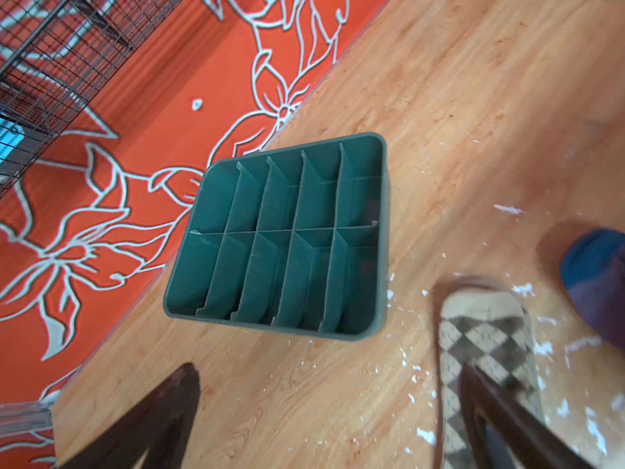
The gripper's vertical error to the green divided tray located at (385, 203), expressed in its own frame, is 2.4cm down.
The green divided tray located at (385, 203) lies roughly 22.8cm from the fingertips.
